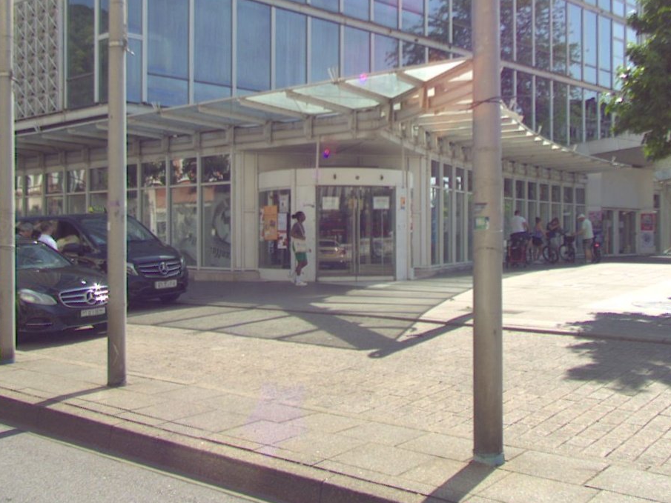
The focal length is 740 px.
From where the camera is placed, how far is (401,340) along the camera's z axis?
9.63 m

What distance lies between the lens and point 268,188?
61.1 ft

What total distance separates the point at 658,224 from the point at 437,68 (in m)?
30.2

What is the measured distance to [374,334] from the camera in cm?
1033

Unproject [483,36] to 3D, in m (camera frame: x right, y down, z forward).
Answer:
(0.89, -1.27, 4.52)

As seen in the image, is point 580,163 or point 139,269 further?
point 580,163

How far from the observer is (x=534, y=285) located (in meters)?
17.5

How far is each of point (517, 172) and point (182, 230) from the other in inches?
545

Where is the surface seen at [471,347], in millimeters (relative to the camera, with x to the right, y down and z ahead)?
(1641, 1134, 9209)

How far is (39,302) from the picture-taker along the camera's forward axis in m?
9.70

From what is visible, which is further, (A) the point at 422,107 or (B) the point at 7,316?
(A) the point at 422,107

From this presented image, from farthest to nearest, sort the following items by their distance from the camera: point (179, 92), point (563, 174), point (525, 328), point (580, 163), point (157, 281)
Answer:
point (563, 174) > point (580, 163) > point (179, 92) > point (157, 281) > point (525, 328)

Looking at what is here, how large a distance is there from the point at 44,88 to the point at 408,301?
597 inches

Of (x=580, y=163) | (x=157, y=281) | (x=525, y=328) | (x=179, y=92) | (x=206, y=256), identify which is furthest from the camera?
(x=580, y=163)

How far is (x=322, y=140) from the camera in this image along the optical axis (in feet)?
57.5

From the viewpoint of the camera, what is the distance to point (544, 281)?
61.0 ft

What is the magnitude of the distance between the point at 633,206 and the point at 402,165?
21.6 m

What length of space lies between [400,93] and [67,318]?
818 centimetres

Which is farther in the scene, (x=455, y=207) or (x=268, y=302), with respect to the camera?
(x=455, y=207)

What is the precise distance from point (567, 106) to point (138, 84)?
24614 mm

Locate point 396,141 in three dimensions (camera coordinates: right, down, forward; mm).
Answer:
(1430, -2582, 17872)

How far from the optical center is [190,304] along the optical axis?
14.4 m

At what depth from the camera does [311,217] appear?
1797cm
